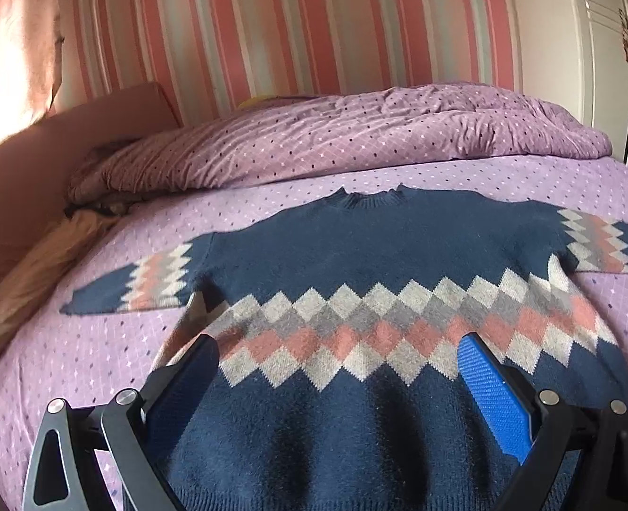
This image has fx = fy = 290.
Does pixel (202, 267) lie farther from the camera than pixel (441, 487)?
Yes
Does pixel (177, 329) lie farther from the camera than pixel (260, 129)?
No
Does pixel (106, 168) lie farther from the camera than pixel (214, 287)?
Yes
